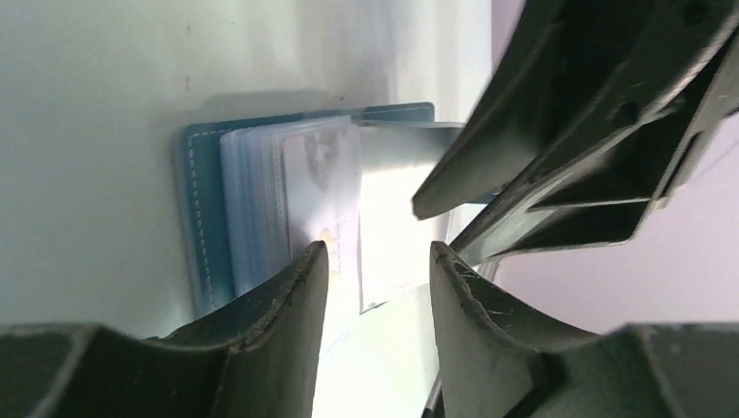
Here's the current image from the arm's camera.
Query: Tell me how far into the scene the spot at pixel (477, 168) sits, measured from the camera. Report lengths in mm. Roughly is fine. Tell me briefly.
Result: Roughly 181 millimetres.
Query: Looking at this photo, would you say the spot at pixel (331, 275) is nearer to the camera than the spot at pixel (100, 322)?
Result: nope
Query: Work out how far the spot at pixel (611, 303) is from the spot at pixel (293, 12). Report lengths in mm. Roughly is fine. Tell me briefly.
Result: Around 710 millimetres, point to point.
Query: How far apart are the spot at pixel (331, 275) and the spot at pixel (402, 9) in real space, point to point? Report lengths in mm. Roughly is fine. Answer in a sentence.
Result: It's about 169 millimetres.
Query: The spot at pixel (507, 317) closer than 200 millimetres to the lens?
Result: yep
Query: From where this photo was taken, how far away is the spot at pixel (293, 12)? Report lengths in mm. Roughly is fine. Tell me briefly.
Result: About 154 millimetres.
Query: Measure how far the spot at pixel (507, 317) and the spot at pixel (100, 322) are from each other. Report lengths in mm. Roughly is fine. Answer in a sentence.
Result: I'd say 93 millimetres.
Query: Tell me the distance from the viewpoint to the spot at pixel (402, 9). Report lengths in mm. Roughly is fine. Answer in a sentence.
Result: The spot at pixel (402, 9) sits about 243 millimetres away.
